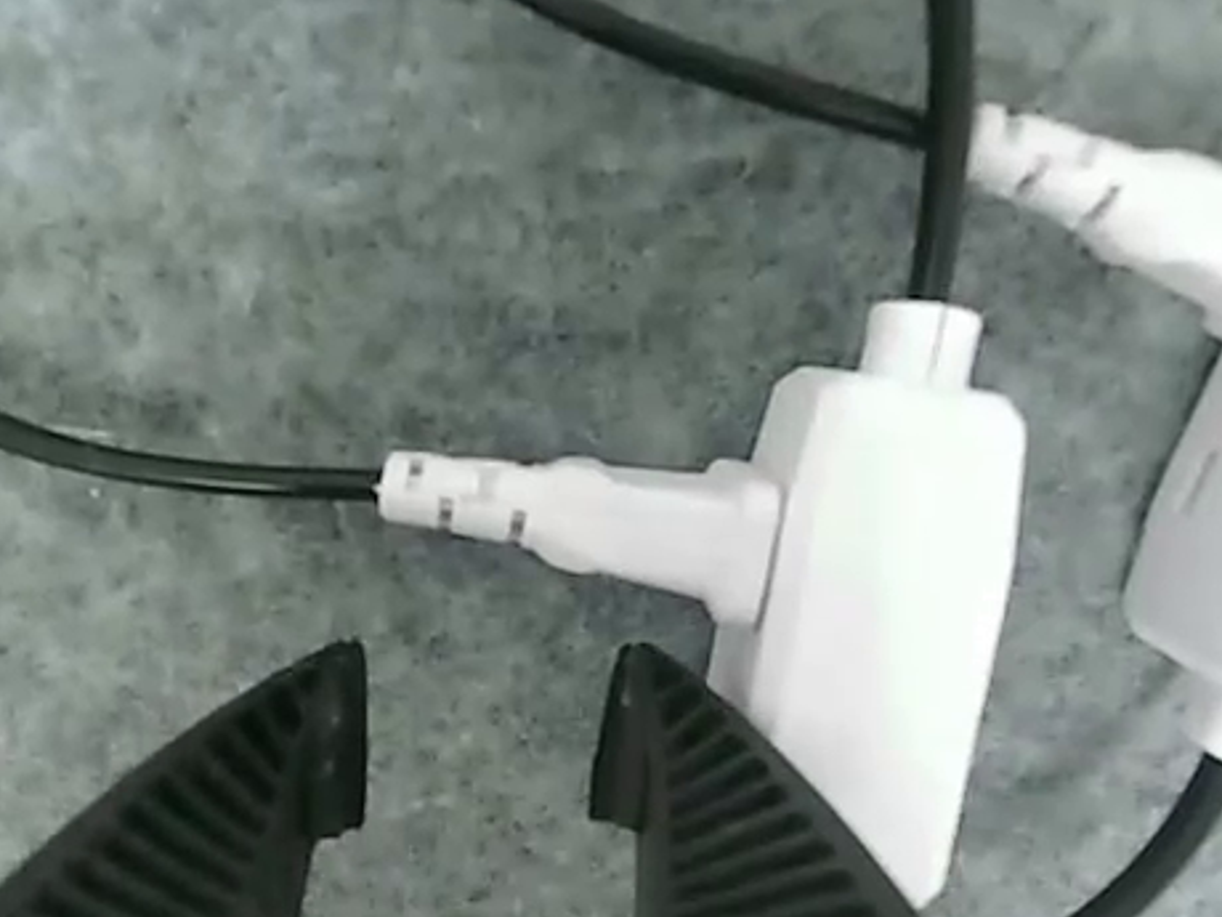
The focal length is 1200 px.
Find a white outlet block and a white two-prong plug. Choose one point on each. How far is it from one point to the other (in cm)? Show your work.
White outlet block: at (891, 615), depth ≈ 11.3 cm
White two-prong plug: at (585, 509), depth ≈ 12.0 cm
Difference in the image plane ≈ 2.9 cm
Depth difference = 12.0 - 11.3 = 0.7 cm
Total distance = sqrt(difference in the image plane^2 + depth difference^2) = sqrt(2.9^2 + 0.7^2) = 3.0 cm
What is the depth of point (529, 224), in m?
0.130
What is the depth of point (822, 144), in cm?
12.8
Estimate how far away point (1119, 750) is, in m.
0.143
